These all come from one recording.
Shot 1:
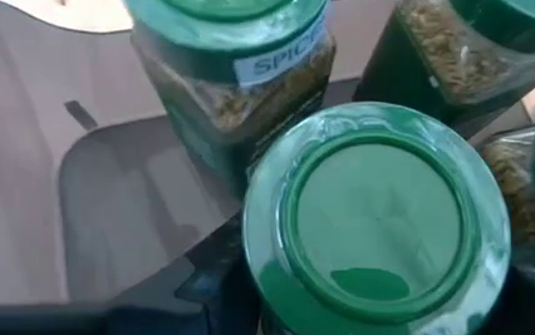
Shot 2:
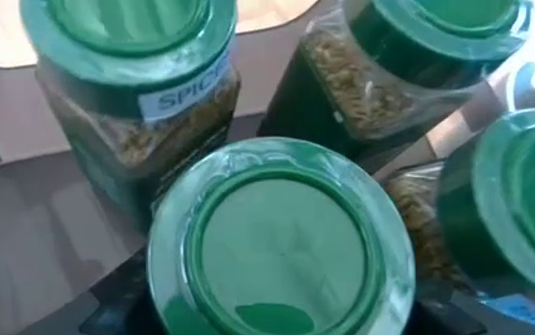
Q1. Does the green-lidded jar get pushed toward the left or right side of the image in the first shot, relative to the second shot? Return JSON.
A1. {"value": "right"}

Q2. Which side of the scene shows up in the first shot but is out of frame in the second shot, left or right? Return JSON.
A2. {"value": "left"}

